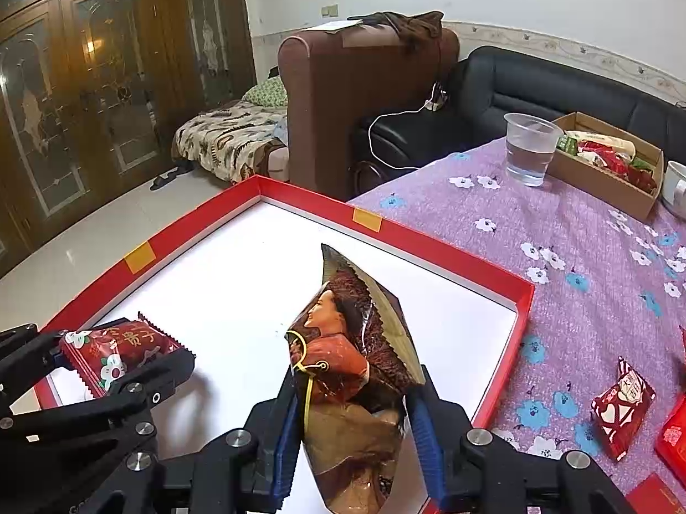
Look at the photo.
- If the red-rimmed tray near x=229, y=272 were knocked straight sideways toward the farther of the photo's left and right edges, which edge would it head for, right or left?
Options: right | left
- right
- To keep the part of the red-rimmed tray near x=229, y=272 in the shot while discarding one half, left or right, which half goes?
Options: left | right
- right
